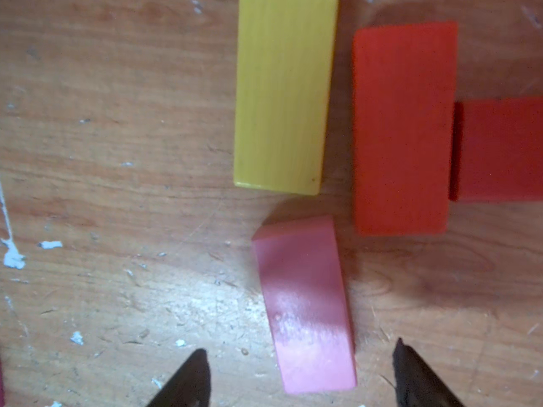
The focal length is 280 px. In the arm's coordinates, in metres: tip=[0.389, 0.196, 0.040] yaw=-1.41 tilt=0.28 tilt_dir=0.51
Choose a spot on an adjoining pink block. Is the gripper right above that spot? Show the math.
Adjoining pink block: pixel (295, 247)
Spot straight below the gripper: (308, 338)
Gap right in the picture ~ -0.006 m
Gap up in the picture ~ 0.034 m
Picture right, in the arm's axes = (cos(yaw), sin(yaw)) = (cos(-1.41), sin(-1.41)) = (0.160, -0.987)
Picture up, in the arm's axes = (-sin(yaw), cos(yaw)) = (0.987, 0.160)
Move = gap right * picture right + gap up * picture up = -0.006 * (0.160, -0.987) + 0.034 * (0.987, 0.160) = (0.033, 0.011) m
Target = tip + move = (0.389, 0.196) + (0.033, 0.011) = (0.422, 0.207) m
Length of the move = sqrt(0.033**2 + 0.011**2) = 0.035 m
Lined up (within 0.02 m)? 0.035 >= 0.02, so no
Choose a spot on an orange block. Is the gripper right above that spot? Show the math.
Orange block: pixel (405, 57)
Spot straight below the gripper: (308, 338)
Gap right in the picture ~ 0.028 m
Gap up in the picture ~ 0.093 m
Picture right, in the arm's axes = (cos(yaw), sin(yaw)) = (cos(-1.41), sin(-1.41)) = (0.160, -0.987)
Picture up, in the arm's axes = (-sin(yaw), cos(yaw)) = (0.987, 0.160)
Move = gap right * picture right + gap up * picture up = 0.028 * (0.160, -0.987) + 0.093 * (0.987, 0.160) = (0.096, -0.013) m
Target = tip + move = (0.389, 0.196) + (0.096, -0.013) = (0.485, 0.183) m
Length of the move = sqrt(0.096**2 + (-0.013)**2) = 0.097 m
Lined up (within 0.02 m)? 0.097 >= 0.02, so no
